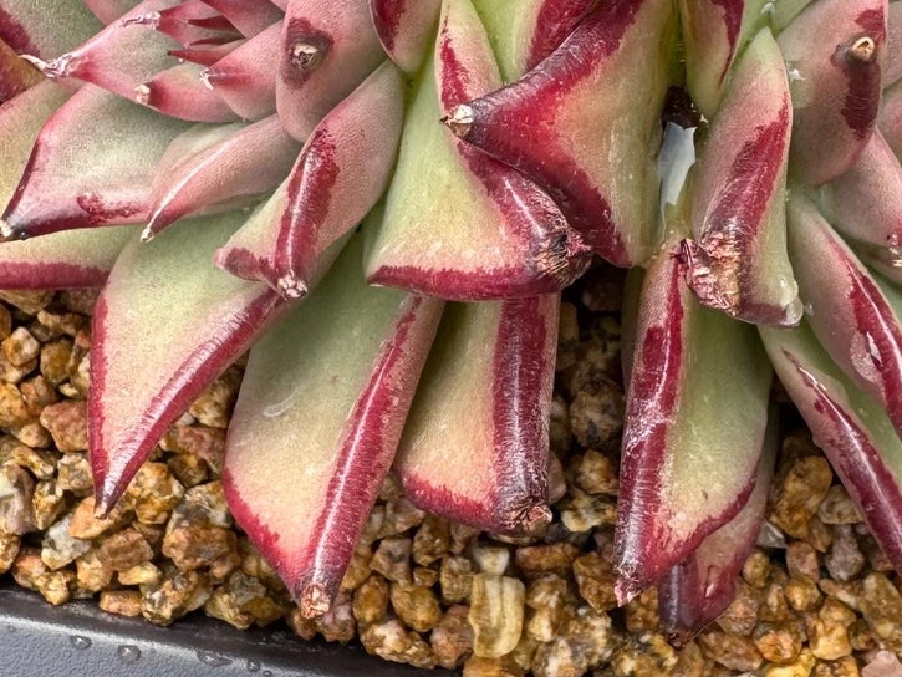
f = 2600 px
Along the camera's viewing axis, the pink-tinged leaf near (326, 426) is 177 millimeters out.
The distance from the camera to the succulent rosette near (306, 26) comes out to 164 millimeters.
A straight line from the pink-tinged leaf near (326, 426) to the succulent rosette near (306, 26) would be 30 millimeters long.
